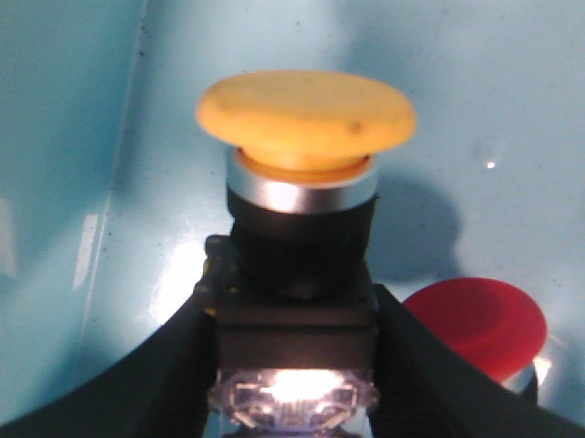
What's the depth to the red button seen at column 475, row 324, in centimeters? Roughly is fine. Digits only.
12

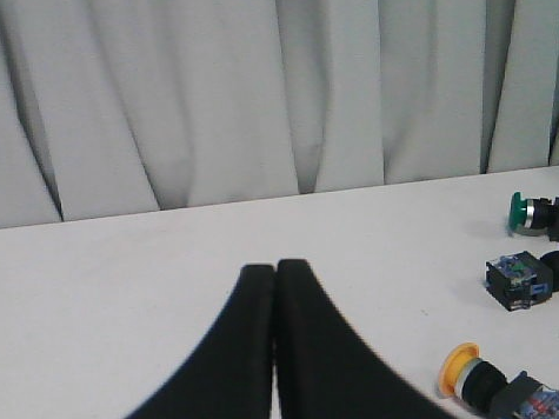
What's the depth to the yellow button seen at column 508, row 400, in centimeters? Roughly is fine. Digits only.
35

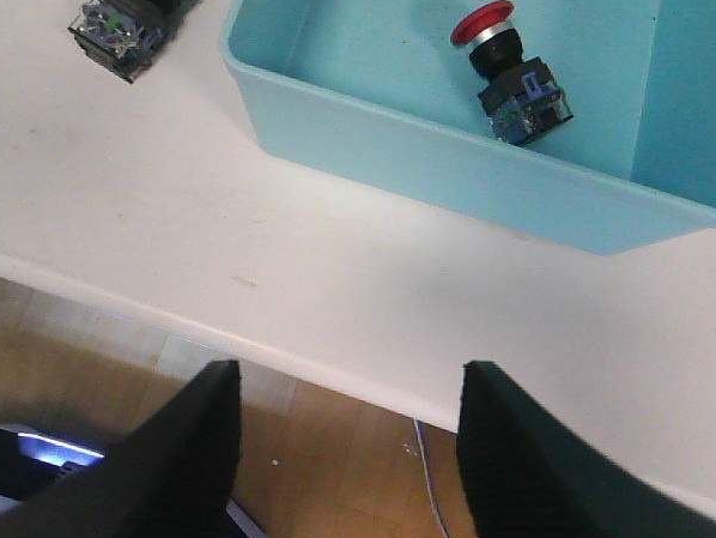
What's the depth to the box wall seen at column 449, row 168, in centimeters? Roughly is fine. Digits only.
28

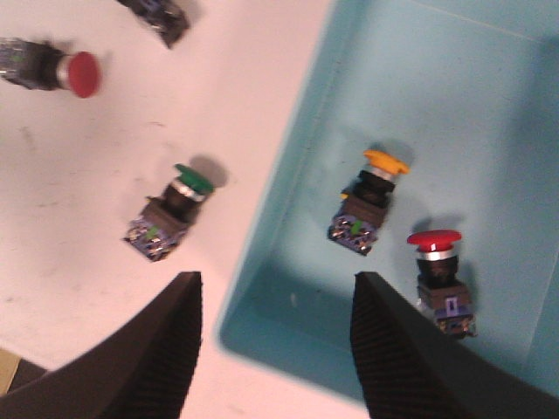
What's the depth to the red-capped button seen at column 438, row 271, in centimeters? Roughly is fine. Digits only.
31

